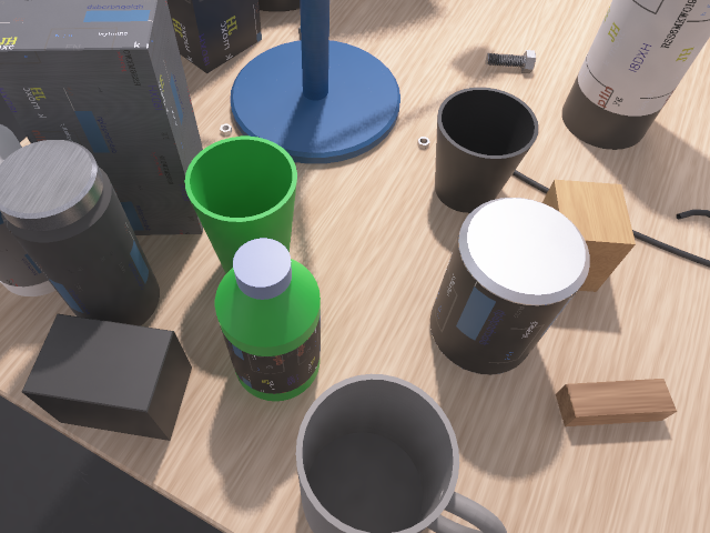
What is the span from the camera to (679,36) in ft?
1.406

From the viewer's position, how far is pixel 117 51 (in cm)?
30.7

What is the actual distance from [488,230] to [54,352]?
0.266m

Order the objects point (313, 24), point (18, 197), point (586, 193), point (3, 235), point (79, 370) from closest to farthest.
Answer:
point (18, 197)
point (79, 370)
point (3, 235)
point (586, 193)
point (313, 24)

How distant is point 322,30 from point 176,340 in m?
0.276

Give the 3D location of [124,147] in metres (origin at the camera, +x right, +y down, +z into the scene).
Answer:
(-0.151, -0.078, 0.368)

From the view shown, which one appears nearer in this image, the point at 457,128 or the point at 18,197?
the point at 18,197

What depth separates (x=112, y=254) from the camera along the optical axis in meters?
0.335

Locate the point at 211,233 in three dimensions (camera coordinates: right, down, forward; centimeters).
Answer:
(-9.3, -2.1, 36.5)

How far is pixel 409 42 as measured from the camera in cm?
59.6

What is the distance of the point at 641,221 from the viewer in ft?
1.592

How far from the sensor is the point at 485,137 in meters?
0.478

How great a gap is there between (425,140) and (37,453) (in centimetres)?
95.9

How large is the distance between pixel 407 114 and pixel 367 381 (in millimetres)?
318

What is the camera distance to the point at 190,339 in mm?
407

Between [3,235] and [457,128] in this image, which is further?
[457,128]

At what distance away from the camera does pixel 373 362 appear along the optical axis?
40.6cm
